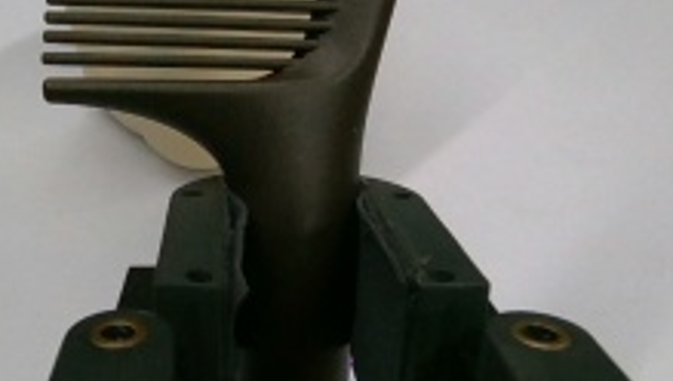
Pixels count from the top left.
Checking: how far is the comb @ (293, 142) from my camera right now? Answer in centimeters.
9.4 cm
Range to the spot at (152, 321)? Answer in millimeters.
71 mm
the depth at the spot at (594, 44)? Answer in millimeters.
325 mm
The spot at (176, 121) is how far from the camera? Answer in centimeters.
9.2 cm
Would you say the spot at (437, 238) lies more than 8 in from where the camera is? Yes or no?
no
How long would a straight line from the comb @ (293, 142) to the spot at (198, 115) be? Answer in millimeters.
14 mm
